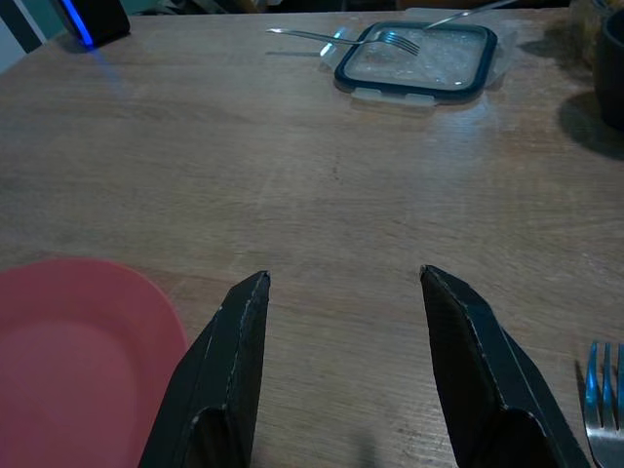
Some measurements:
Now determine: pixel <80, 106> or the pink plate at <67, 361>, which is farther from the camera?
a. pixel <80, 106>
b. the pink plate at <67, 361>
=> a
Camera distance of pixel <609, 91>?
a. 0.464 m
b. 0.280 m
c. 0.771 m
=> b
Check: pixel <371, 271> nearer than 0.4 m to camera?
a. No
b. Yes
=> b
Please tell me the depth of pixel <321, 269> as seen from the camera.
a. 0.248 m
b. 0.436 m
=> a
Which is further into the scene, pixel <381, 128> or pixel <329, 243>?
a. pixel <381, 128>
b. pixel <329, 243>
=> a
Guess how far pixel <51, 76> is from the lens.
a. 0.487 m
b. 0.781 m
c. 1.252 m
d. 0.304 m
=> a
